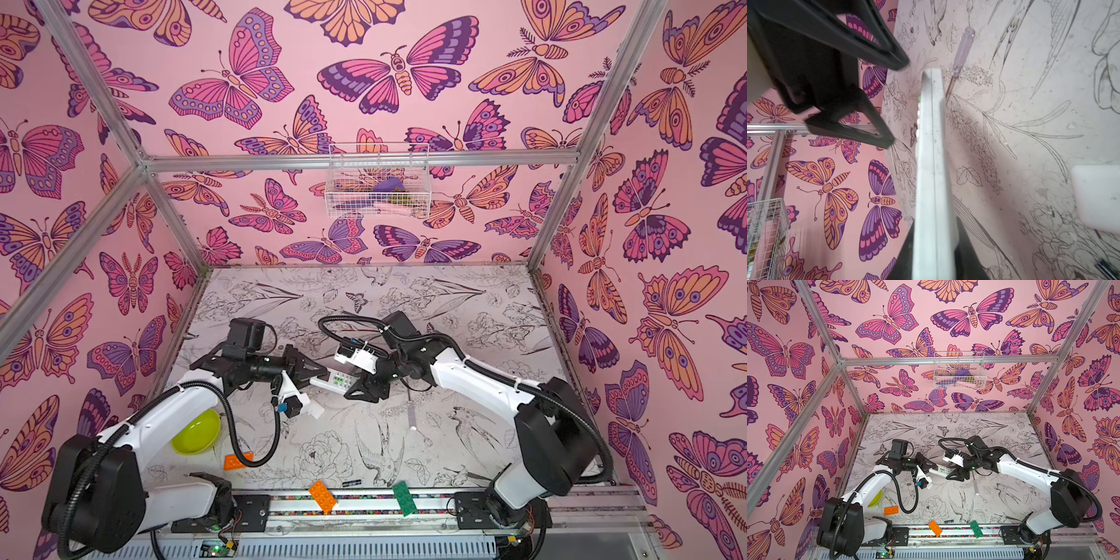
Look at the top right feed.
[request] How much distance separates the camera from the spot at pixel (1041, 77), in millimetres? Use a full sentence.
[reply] The distance between the lens and the spot at pixel (1041, 77) is 176 millimetres.
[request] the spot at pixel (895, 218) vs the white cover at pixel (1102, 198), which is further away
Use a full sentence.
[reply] Between the spot at pixel (895, 218) and the white cover at pixel (1102, 198), the greater distance from the camera belongs to the spot at pixel (895, 218).
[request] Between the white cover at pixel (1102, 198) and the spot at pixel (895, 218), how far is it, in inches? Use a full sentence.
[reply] The segment joining the spot at pixel (895, 218) and the white cover at pixel (1102, 198) has a length of 24 inches.
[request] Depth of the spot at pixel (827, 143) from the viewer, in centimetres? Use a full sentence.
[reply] Seen from the camera, the spot at pixel (827, 143) lies at a depth of 76 centimetres.
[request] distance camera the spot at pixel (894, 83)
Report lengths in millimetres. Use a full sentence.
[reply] From the lens, the spot at pixel (894, 83) is about 608 millimetres away.
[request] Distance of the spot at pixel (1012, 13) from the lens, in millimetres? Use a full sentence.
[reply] The spot at pixel (1012, 13) lies at roughly 201 millimetres from the camera.
